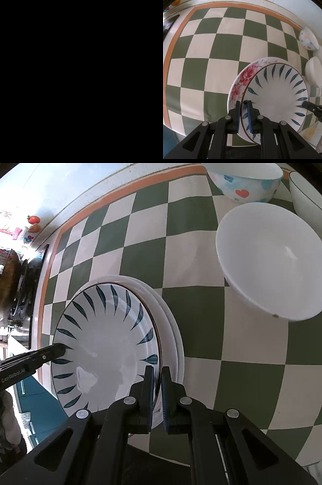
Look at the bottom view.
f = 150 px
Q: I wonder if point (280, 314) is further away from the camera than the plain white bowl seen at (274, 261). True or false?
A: False
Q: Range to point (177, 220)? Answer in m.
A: 0.183m
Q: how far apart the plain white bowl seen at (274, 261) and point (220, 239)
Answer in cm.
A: 6.4cm
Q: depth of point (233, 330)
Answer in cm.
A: 14.5cm
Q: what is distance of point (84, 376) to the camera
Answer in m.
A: 0.182m
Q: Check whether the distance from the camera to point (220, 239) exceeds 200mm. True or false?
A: False
